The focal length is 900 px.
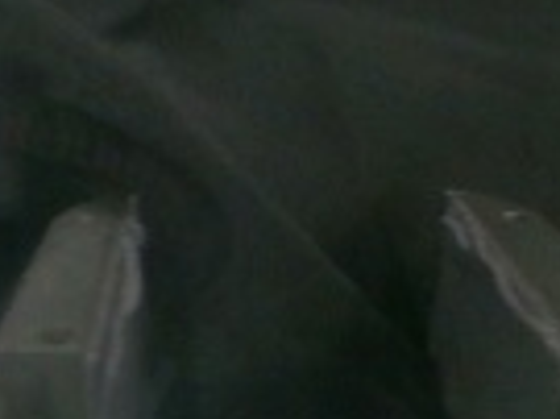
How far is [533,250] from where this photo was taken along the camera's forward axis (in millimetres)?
89

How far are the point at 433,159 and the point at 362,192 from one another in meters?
0.014

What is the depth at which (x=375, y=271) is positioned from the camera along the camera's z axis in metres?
0.123

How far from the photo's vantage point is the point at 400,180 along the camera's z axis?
0.130 metres

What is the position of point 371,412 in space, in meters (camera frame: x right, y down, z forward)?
(0.011, 0.025, 0.111)

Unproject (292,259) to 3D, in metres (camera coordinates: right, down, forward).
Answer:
(0.001, 0.006, 0.111)

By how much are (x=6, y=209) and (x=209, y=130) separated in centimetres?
2.8

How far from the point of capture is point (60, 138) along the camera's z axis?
10.6 centimetres

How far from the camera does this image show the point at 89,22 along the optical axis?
12.1cm

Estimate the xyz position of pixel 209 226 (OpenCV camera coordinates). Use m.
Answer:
(-0.009, 0.002, 0.109)

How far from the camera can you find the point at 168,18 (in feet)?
0.428

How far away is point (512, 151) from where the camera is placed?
141mm

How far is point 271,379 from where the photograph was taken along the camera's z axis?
0.106 meters

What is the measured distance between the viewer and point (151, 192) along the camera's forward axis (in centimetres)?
10.8
